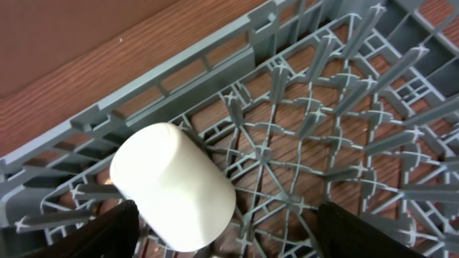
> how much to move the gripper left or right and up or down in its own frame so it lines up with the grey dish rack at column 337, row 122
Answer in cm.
Go 12.5 centimeters right and 3.4 centimeters down.
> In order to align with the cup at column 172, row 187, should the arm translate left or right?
From what I can see, left.
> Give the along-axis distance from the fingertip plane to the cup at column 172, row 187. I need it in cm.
5.3 centimeters along the approach axis.
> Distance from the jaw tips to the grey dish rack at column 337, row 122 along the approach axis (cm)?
Something like 17.4 centimeters.
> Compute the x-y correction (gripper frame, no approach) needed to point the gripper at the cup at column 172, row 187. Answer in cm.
The gripper should go 3.7 centimeters left and 2.9 centimeters down.
